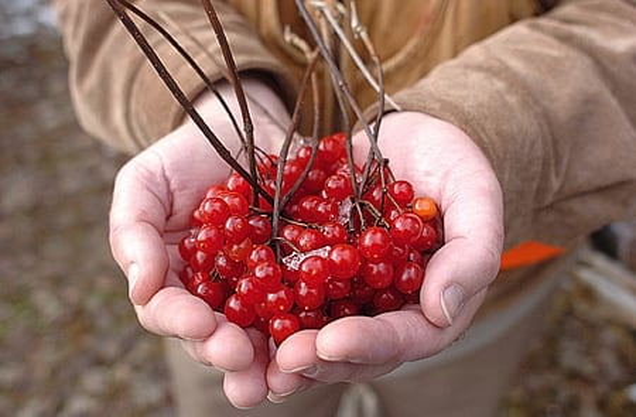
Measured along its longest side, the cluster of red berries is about 11.5 cm.
